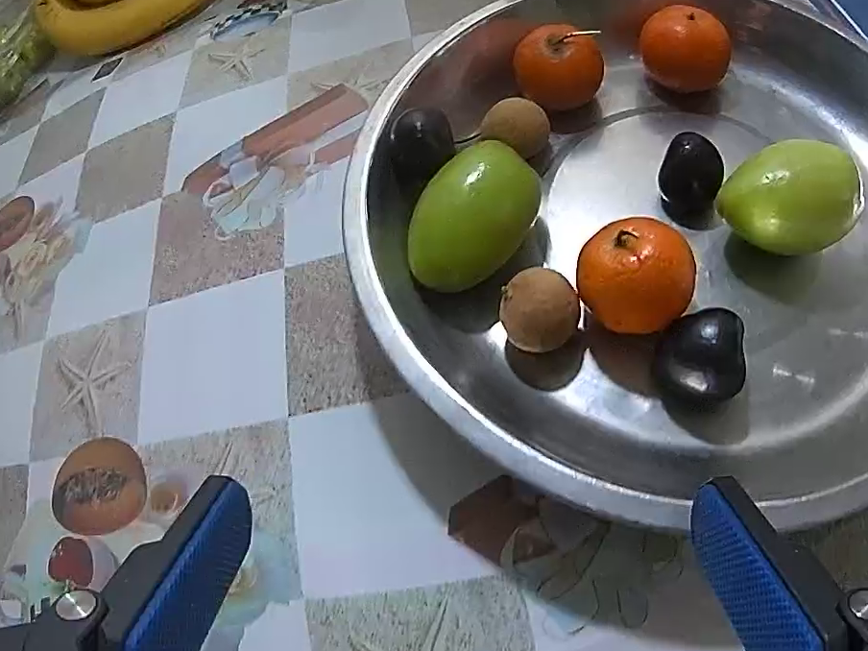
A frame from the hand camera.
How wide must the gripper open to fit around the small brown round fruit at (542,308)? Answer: Roughly 2.4 centimeters.
